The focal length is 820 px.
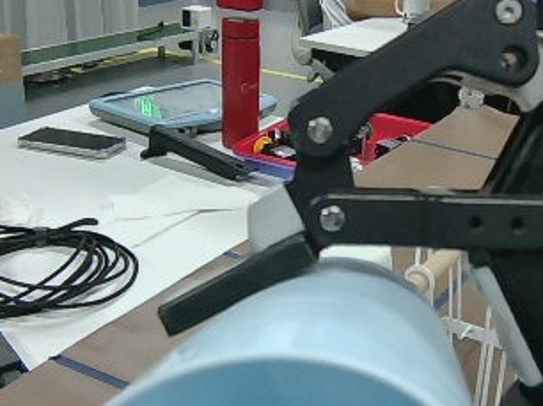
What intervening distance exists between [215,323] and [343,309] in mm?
25

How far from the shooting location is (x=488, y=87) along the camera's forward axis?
7.21 inches

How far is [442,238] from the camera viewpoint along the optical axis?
172mm

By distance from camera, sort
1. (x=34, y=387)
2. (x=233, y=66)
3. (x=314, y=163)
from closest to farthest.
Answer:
(x=314, y=163) < (x=34, y=387) < (x=233, y=66)

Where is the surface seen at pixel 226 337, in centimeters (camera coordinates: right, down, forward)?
(-0.7, 2.2, 13.8)

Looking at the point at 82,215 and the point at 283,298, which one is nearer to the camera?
the point at 283,298

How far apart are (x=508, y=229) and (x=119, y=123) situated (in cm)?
137.4

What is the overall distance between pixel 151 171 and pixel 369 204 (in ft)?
3.843

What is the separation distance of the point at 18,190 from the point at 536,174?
3.781 ft

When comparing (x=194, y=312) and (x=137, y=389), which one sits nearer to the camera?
(x=137, y=389)

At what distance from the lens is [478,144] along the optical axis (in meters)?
1.256

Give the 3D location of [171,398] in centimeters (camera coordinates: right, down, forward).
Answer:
(-1.8, 3.6, 15.8)

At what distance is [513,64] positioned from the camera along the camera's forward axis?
0.176 metres

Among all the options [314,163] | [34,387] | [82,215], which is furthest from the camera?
[82,215]

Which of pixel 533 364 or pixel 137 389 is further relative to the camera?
pixel 533 364

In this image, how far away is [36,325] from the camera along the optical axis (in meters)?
0.912

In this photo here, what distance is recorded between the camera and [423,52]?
17.4 centimetres

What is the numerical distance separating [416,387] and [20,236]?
101.4 cm

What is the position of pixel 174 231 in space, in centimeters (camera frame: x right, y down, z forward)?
(-12.9, 3.8, 113.3)

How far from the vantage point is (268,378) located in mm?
176

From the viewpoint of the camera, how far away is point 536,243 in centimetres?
17.0

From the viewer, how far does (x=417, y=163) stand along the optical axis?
46.23 inches

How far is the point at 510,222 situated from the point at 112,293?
842 mm
